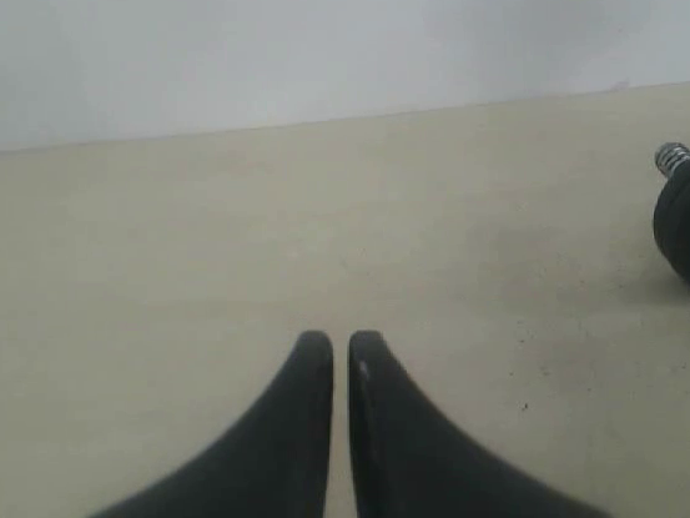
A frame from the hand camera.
Prompt: Given 30 cm, is the spot at pixel (594, 105) nearer the camera than that?
[A] Yes
[B] No
Response: B

Prompt: the depth at the spot at pixel (231, 106)?
[A] 21.0 cm
[B] 68.7 cm
[C] 38.0 cm
[D] 124.1 cm
Response: B

Prompt: Of the spot at pixel (604, 489) and the spot at pixel (242, 171), which one is farther from the camera?
[A] the spot at pixel (604, 489)
[B] the spot at pixel (242, 171)
Response: B

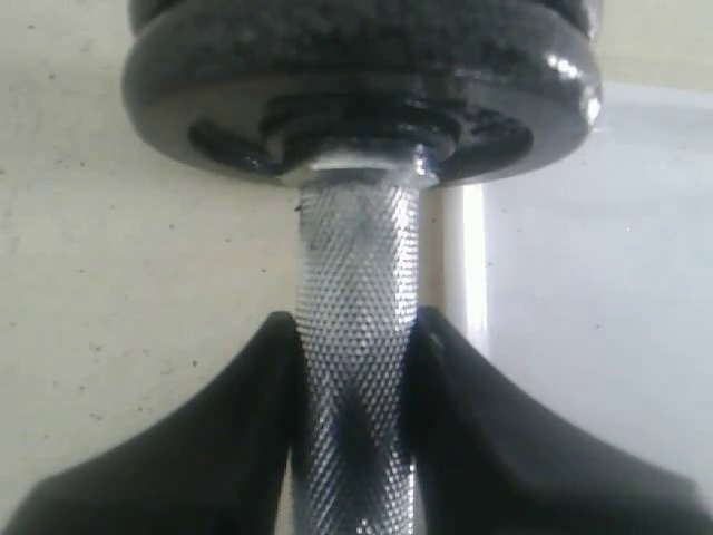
Prompt: Given 20 cm, is the spot at pixel (44, 33) nearer the camera than that?
[A] Yes
[B] No
Response: A

Prompt: the depth at the spot at pixel (689, 332)?
[A] 11.1 cm
[B] 38.8 cm
[C] 20.7 cm
[D] 72.7 cm
Response: C

Prompt: Of the spot at pixel (548, 300) and the spot at pixel (127, 328), which one is farther from the camera?
[A] the spot at pixel (548, 300)
[B] the spot at pixel (127, 328)
Response: A

